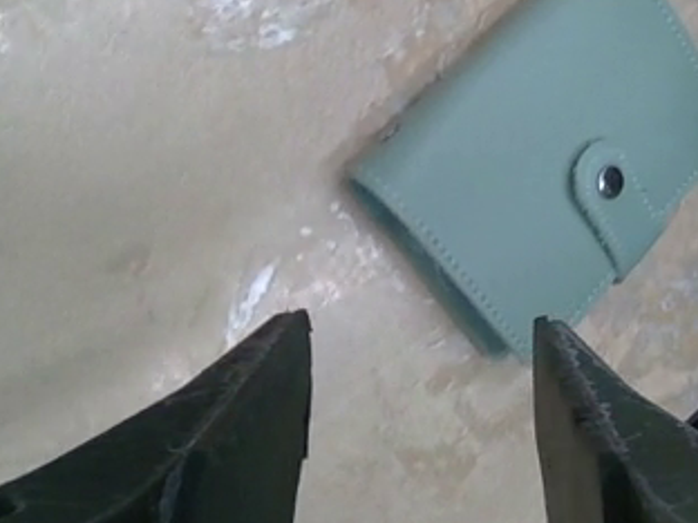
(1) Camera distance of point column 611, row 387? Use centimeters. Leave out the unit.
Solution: 10.6
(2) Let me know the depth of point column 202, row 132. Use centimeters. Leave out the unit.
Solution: 21.9
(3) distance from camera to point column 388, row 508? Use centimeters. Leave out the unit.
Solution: 25.3
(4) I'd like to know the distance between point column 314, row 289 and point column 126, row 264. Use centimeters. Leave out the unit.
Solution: 4.8
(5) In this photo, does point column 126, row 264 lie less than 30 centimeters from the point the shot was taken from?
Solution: Yes
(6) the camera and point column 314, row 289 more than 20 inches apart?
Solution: No
